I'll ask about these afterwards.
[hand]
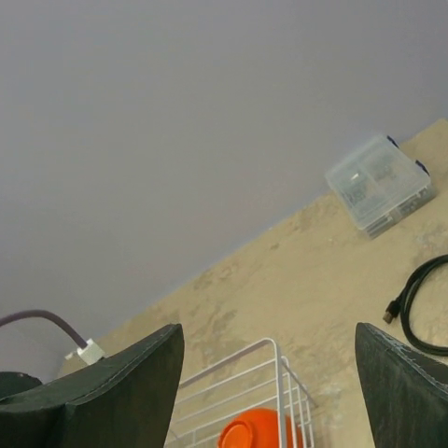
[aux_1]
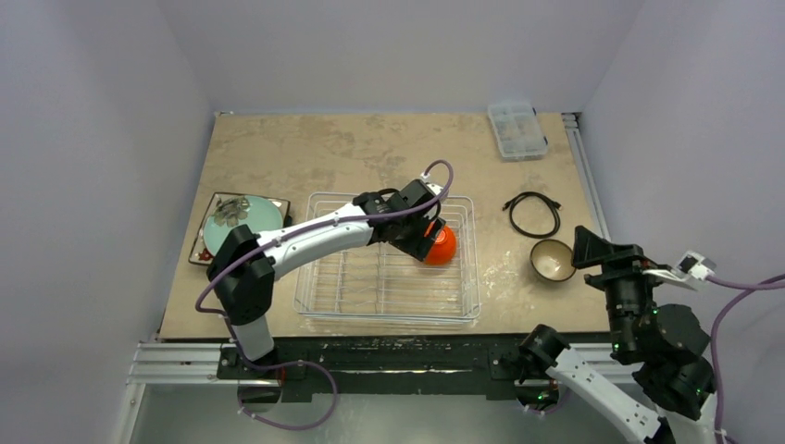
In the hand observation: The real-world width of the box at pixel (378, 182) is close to 14 centimetres.
